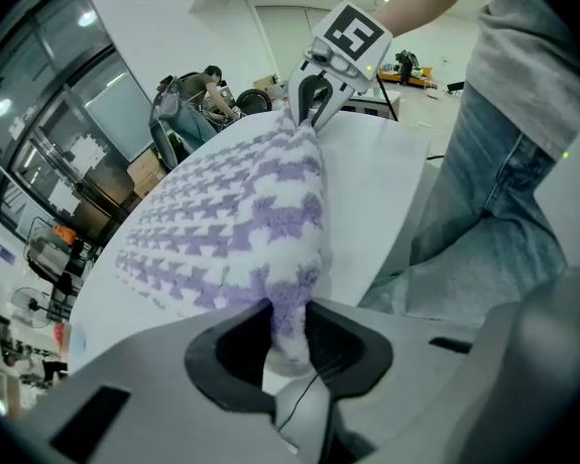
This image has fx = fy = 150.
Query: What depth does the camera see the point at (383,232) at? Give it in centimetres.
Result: Approximately 14 centimetres.
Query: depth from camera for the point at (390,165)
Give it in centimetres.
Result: The camera is 17 centimetres from the point at (390,165).
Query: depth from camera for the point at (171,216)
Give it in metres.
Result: About 0.22 metres from the camera.
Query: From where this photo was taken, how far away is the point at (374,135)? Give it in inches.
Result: Roughly 8 inches from the viewpoint.
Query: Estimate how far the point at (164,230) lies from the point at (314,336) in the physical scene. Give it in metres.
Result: The distance is about 0.26 metres.
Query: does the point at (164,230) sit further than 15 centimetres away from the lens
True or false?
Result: true
